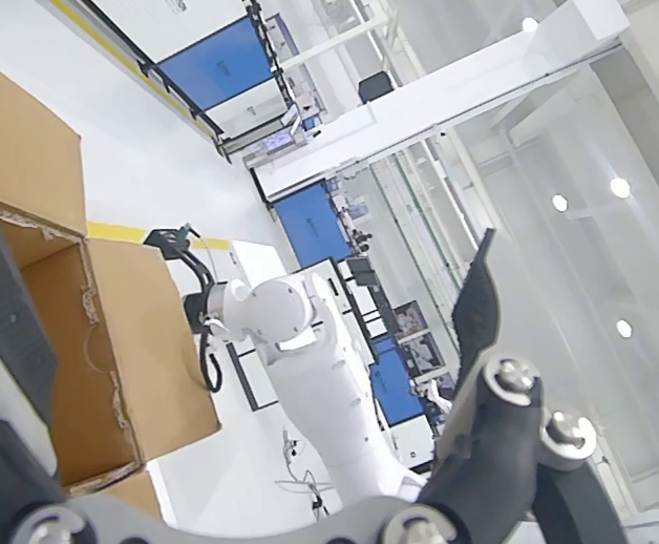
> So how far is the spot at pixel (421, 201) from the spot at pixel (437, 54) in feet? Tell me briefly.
Estimated: 7.3 feet.
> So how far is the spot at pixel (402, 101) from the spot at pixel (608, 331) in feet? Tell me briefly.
Estimated: 14.2 feet.
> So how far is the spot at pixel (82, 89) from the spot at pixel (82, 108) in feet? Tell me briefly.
Estimated: 0.5 feet.
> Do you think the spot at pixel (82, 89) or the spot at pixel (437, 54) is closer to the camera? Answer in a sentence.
The spot at pixel (82, 89) is in front.
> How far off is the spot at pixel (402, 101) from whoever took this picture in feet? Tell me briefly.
Roughly 19.7 feet from the viewpoint.
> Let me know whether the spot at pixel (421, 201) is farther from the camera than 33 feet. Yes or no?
no
